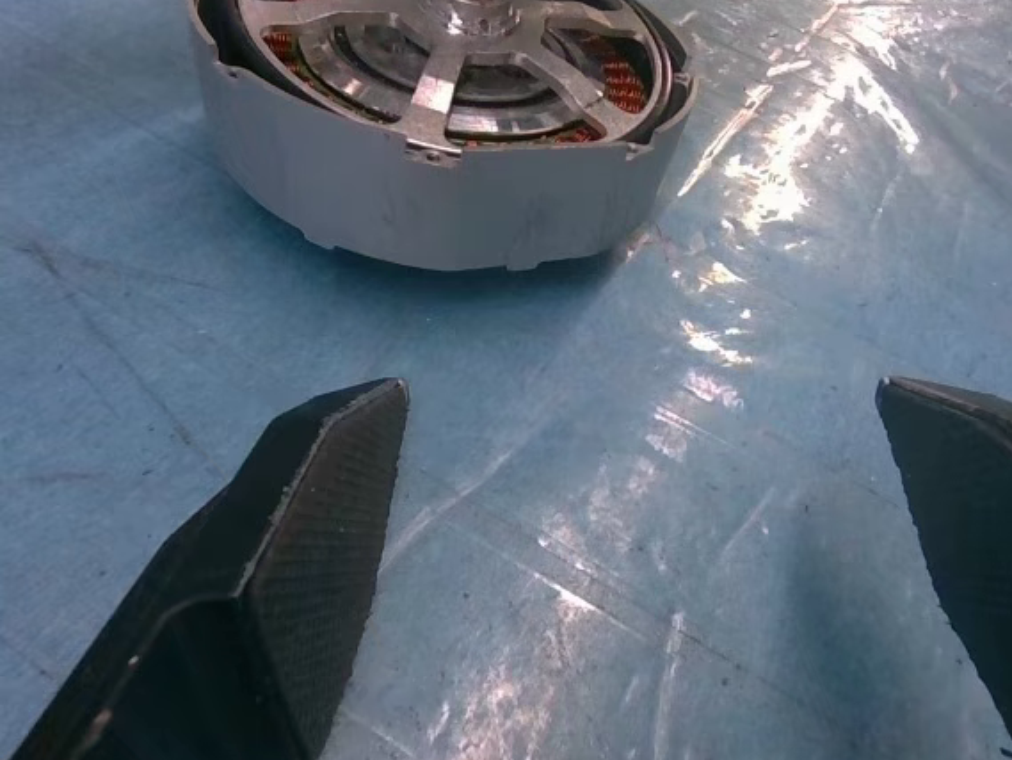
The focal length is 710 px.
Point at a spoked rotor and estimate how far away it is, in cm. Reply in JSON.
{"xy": [452, 36], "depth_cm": 12.2}
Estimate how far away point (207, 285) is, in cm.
12.1
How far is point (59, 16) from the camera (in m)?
0.164
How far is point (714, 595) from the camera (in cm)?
10.3
